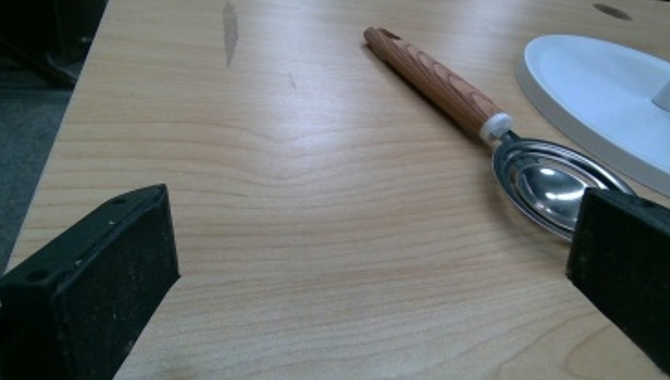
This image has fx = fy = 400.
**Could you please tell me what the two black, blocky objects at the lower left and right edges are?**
Gripper fingers

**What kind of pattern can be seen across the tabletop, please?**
Wood grain

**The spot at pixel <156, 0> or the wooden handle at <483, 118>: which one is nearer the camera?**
the wooden handle at <483, 118>

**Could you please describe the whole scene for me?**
A light wooden tabletop holds a kitchen utensil with a brown wooden handle and a shiny metal bowl-shaped head. A round white object is partly visible at the right edge. Two dark gripper fingers reach in from the lower left and right sides.

